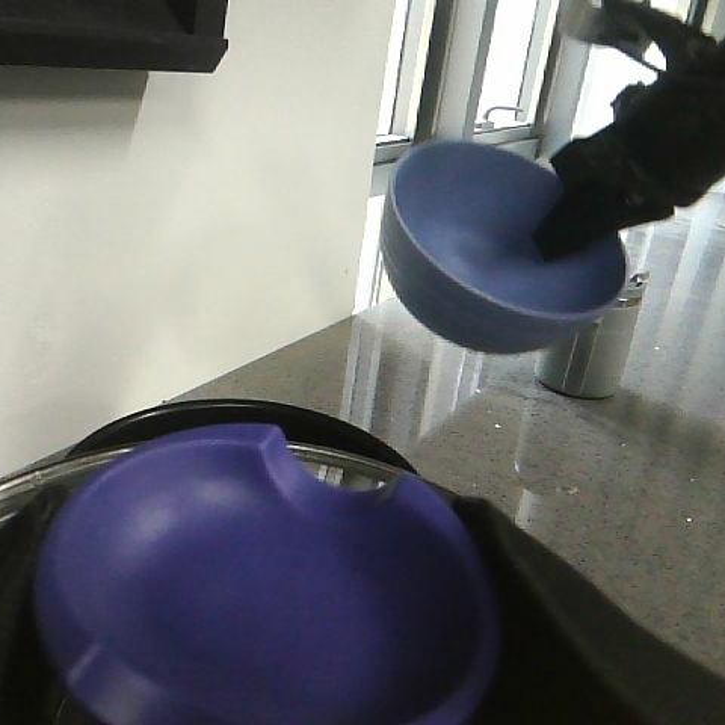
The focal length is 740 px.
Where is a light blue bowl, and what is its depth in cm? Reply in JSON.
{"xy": [465, 207], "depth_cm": 48.1}
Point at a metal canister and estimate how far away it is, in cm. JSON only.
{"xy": [583, 366], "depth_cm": 76.0}
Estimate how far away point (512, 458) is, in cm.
65.6
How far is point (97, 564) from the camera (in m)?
0.088
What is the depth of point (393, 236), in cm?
42.0
